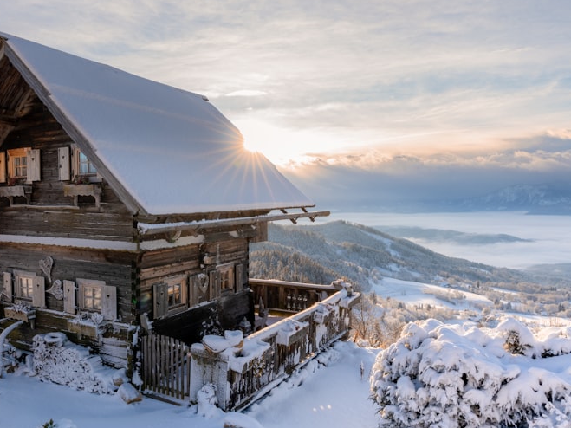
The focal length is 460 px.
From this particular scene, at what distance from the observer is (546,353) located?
8.46 m

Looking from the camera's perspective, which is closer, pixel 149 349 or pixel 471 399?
pixel 471 399

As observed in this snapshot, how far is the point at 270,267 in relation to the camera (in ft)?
198

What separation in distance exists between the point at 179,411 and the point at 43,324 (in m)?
5.73

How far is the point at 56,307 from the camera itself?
500 inches

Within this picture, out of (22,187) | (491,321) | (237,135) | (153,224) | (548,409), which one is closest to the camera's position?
(548,409)

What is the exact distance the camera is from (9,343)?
1333 centimetres

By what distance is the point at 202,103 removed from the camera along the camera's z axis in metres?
19.2

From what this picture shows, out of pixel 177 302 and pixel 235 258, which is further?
pixel 235 258

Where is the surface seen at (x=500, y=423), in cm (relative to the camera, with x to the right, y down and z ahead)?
(359, 355, 796)

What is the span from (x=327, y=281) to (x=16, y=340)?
5207cm

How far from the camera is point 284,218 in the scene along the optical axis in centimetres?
1652

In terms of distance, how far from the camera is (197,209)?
11387 millimetres

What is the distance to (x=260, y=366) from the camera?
35.9 ft

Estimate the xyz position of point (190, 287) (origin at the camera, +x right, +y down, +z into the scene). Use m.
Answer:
(-2.91, 2.22, 13.46)

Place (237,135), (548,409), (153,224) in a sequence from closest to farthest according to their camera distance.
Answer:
(548,409), (153,224), (237,135)

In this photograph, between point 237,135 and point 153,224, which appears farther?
point 237,135

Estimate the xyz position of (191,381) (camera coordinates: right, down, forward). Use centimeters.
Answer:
(-222, 391, 1024)

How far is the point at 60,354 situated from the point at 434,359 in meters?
9.54

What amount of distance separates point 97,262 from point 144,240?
6.29 feet

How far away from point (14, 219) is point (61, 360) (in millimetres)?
4657

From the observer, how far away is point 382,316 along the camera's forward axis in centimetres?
3526

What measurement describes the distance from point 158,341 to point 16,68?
26.3ft
